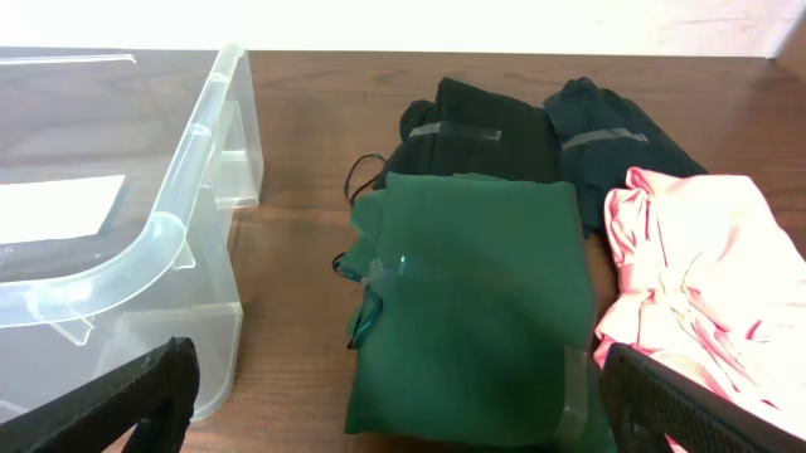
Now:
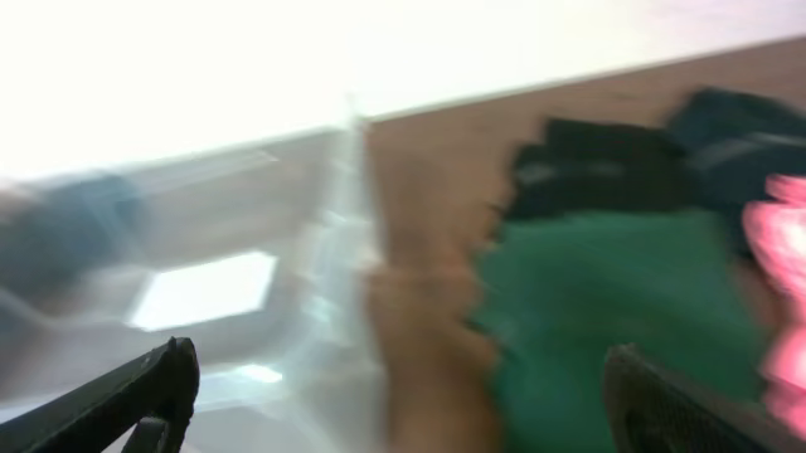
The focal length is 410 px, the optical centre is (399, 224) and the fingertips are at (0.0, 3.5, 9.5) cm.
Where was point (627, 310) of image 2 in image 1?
[491, 266]
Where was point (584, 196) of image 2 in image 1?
[465, 158]
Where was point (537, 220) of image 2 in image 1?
[418, 174]
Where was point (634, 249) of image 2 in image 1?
[503, 212]
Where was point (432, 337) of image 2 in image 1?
[299, 280]
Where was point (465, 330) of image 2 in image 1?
[335, 275]
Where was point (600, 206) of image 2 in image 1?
[477, 169]
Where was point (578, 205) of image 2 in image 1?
[458, 165]
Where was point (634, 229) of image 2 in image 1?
[505, 194]
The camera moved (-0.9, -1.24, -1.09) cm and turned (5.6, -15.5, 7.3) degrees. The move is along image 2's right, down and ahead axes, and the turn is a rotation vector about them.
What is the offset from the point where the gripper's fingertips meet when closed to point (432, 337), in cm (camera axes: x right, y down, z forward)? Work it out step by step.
Same point in image 1: (299, 280)
Lens distortion: small, but there's too little parallax to triangulate reliably
Depth ≈ 29.9 cm
Right of the camera = (x − centre x) × depth ÷ focal length = (432 − 399) × 29.9 ÷ 410 = 2.4 cm
Down from the camera = (y − centre y) × depth ÷ focal length = (337 − 224) × 29.9 ÷ 410 = 8.2 cm
Offset = (right, down, depth) − fingertips = (2.4, 8.2, 29.9) − (0.0, 3.5, 9.5) = (2.4, 4.7, 20.4) cm
Is that point where the fingertips would close? no
